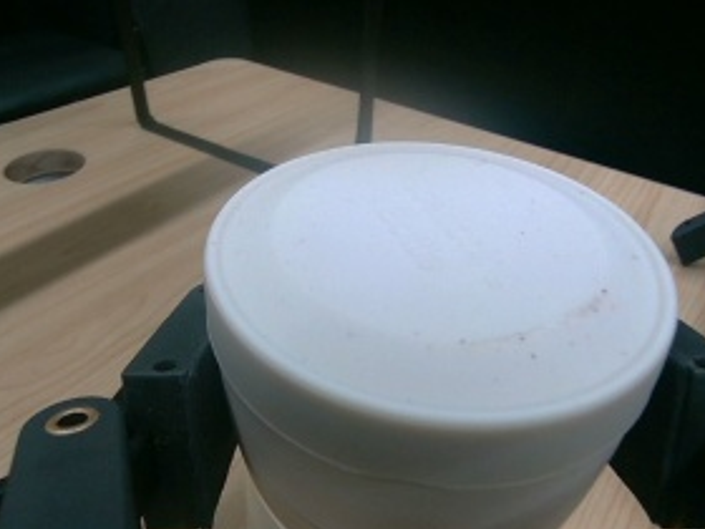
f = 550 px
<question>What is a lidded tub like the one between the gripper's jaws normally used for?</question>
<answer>It is normally used for storing things and keeping them covered.</answer>
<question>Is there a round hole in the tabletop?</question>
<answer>Yes, there is a round hole in the tabletop on the left side.</answer>
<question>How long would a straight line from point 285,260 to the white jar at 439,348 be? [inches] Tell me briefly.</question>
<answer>I'd say 0.9 inches.</answer>
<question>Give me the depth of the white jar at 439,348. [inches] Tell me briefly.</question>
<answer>2.4 inches or so.</answer>
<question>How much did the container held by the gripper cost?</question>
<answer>Can't tell from the photo.</answer>
